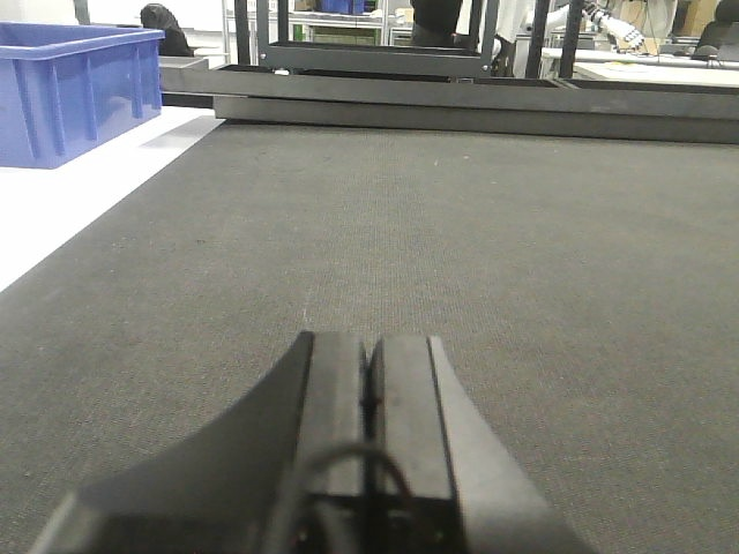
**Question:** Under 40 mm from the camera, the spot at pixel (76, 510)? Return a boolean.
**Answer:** False

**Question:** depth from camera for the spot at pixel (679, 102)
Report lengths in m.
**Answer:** I'd estimate 0.951 m.

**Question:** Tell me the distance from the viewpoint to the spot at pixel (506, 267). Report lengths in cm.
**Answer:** Approximately 49.8 cm.

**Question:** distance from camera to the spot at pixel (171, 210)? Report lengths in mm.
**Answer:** 605 mm, roughly.

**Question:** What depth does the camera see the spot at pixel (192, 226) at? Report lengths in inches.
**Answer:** Around 22.3 in.

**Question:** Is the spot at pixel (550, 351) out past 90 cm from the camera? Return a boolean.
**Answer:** False

